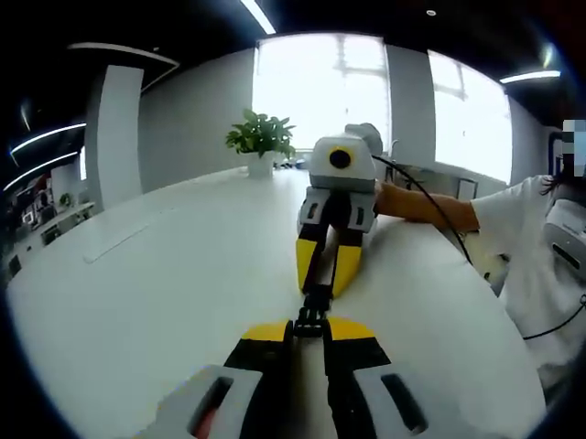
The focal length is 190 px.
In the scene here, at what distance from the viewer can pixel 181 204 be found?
0.48 metres

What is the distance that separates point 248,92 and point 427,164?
98.96 inches

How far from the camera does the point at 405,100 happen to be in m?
1.77

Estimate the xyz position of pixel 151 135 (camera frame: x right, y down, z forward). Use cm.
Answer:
(-266.6, -169.3, 237.6)

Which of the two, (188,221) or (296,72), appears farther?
(296,72)

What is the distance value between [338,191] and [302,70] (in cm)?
264.5

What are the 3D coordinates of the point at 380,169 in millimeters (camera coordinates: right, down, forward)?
(978, -754, 2176)

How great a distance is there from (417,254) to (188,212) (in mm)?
457

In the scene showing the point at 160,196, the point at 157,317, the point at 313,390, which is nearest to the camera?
the point at 313,390

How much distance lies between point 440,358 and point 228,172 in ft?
4.53

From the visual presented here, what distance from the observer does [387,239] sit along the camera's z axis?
26.3 centimetres

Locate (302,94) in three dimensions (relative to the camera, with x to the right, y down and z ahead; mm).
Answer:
(19, -1752, 2057)

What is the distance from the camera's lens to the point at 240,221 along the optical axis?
1.111ft

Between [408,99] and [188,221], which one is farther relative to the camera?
[408,99]

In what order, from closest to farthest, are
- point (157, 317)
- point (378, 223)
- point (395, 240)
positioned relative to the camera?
point (157, 317) → point (395, 240) → point (378, 223)

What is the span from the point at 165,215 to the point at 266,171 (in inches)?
24.92

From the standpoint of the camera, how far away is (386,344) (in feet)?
0.35

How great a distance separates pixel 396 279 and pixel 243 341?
0.16m

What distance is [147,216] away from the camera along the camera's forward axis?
0.39 m

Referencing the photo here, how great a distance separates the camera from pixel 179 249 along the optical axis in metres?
0.24

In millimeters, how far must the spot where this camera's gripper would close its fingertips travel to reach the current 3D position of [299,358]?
37

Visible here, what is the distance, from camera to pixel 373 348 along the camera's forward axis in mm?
71

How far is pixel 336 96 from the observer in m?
2.02

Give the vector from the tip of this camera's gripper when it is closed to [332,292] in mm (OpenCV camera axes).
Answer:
(29, 1, 30)

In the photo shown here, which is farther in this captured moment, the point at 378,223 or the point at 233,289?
the point at 378,223

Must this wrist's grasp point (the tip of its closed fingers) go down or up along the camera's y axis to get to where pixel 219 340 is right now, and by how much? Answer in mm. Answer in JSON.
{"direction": "down", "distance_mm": 29}

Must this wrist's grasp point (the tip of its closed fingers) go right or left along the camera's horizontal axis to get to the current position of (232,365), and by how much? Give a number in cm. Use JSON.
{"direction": "left", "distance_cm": 2.5}
